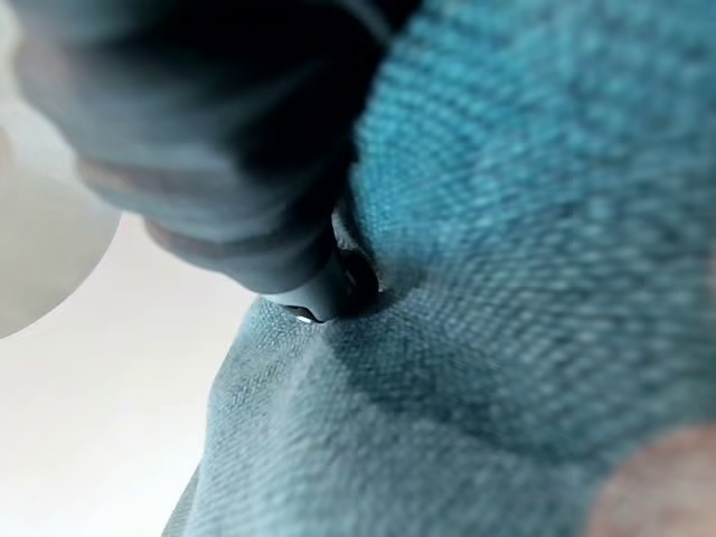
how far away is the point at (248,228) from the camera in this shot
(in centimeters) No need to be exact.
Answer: 7 cm.
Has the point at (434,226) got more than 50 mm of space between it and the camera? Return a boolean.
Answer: True
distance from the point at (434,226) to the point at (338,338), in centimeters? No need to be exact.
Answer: 4 cm.
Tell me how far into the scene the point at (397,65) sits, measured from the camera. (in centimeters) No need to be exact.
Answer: 6 cm.
